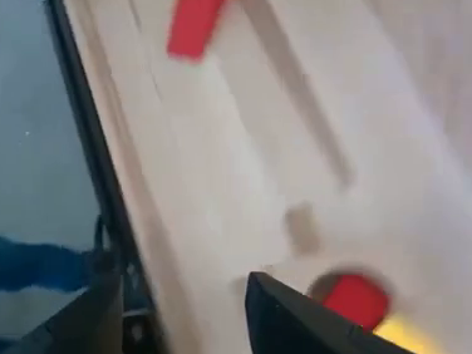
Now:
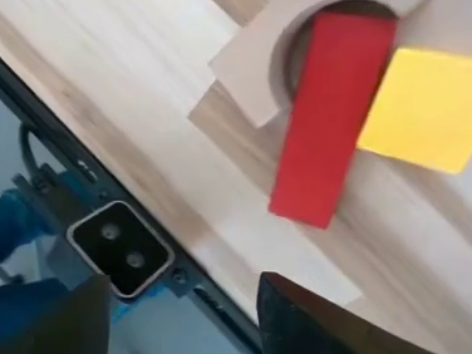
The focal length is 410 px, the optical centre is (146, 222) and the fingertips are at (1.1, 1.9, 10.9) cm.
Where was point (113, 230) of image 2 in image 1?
[138, 331]
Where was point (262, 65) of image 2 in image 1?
[307, 282]
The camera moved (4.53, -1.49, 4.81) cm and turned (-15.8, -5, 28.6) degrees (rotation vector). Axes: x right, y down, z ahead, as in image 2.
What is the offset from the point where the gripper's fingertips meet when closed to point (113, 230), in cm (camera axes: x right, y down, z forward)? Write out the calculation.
In image 1: (138, 331)
Lens distortion: small
Without the rotation = (138, 331) rotated by (15.8, 5, -28.6) degrees = (197, 202)
Shift in x = 197 - 113 = 84 px
Pixels from centre = 197 - 146 = 51 px
Depth = (focal length × move right - pixels from centre × move ahead) / shift = (410 × 4.53 - 51 × 4.81) / 84 = (1857.3 - 245.31) / 84 = 1611.99 / 84 = 19.2 cm
Right of the camera = (x - centre x) × depth / focal length = (113 - 146) × 19.2 / 410 = -1.5 cm
Down from the camera = (y - centre y) × depth / focal length = (230 - 222) × 19.2 / 410 = 0.4 cm
From the fingertips = (right, down, depth) - fingertips = (-1.5, 0.4, 19.2) - (1.1, 1.9, 10.9) = (-2.6, -1.5, 8.3) cm
Would closing now pinch that exact spot? no
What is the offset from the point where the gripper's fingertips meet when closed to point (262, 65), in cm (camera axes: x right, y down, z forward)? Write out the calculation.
In image 1: (307, 282)
Lens distortion: small
Without the rotation = (307, 282) rotated by (15.8, 5, -28.6) degrees = (334, 73)
Shift in x = 334 - 262 = 72 px
Pixels from centre = 334 - 146 = 188 px
Depth = (focal length × move right - pixels from centre × move ahead) / shift = (410 × 4.53 - 188 × 4.81) / 72 = (1857.3 - 904.28) / 72 = 953.02 / 72 = 13.2 cm
Right of the camera = (x - centre x) × depth / focal length = (262 - 146) × 13.2 / 410 = 3.7 cm
Down from the camera = (y - centre y) × depth / focal length = (65 - 222) × 13.2 / 410 = -5.1 cm
From the fingertips = (right, down, depth) - fingertips = (3.7, -5.1, 13.2) - (1.1, 1.9, 10.9) = (2.6, -7.0, 2.3) cm
Would closing now pinch that exact spot? no
